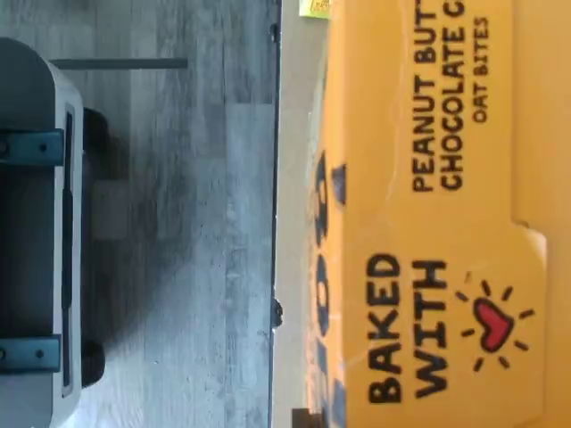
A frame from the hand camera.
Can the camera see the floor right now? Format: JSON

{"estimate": true}

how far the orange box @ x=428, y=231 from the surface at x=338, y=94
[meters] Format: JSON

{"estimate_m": 0.032}

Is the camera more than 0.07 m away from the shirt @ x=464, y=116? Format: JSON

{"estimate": null}

